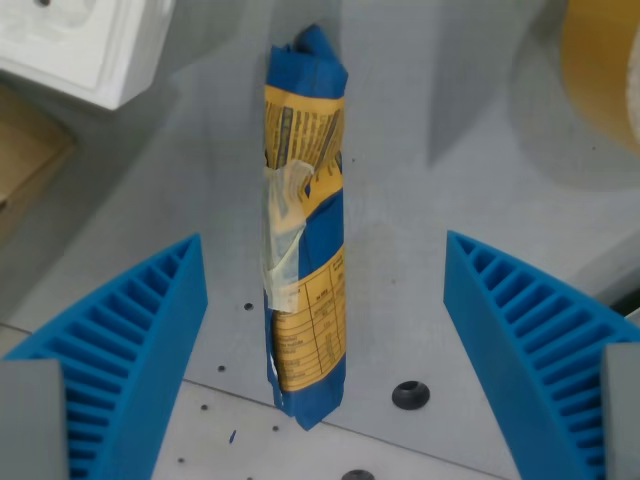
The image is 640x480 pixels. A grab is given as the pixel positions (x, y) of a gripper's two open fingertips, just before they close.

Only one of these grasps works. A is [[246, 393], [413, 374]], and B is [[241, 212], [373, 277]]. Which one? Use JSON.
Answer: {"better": "B", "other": "off_balance"}

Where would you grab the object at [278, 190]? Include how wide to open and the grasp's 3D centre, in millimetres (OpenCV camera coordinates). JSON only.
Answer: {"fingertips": [[243, 240], [371, 240]], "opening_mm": 51, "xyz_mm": [-6, -3, 238]}

